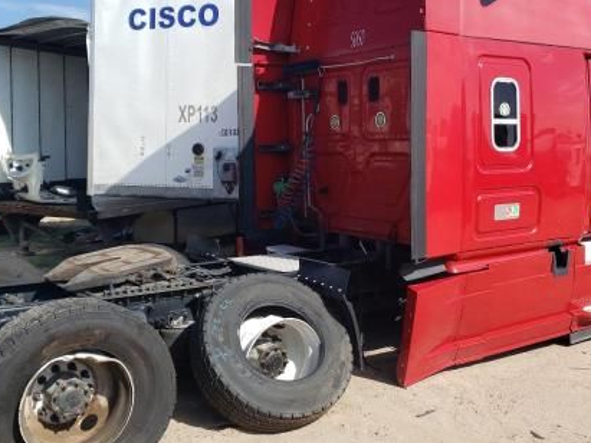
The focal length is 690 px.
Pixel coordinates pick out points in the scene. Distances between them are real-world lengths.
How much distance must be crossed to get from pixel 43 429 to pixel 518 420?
285cm

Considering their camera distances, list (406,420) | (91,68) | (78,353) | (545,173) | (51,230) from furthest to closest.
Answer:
(51,230) → (91,68) → (545,173) → (406,420) → (78,353)

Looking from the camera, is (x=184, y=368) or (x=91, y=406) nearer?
(x=91, y=406)

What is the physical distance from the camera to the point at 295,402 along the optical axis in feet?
13.8

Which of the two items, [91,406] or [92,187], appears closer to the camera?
[91,406]

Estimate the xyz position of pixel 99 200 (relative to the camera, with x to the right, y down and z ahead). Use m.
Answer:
(-2.04, -0.22, 7.29)

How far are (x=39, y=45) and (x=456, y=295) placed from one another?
817cm

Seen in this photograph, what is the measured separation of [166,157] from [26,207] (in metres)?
4.07

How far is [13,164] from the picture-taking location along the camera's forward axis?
33.3 feet

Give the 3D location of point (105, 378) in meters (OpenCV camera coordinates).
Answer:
(-1.04, 0.86, 3.88)

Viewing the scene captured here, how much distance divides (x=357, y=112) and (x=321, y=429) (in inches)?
97.3

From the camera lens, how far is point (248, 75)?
19.8 ft

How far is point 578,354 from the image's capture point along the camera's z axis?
18.8ft

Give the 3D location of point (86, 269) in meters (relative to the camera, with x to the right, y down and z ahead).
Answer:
(-1.44, 0.33, 4.84)

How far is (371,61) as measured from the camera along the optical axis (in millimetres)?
5293

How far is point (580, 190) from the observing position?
5.58m

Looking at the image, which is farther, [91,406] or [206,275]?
[206,275]

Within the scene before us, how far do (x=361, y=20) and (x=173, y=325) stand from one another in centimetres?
278

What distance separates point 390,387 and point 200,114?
2.99 meters

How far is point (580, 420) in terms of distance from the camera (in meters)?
4.41

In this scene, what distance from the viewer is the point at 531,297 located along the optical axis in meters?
5.41

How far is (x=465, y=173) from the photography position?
4.87m

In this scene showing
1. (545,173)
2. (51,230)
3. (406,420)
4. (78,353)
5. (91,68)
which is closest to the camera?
(78,353)
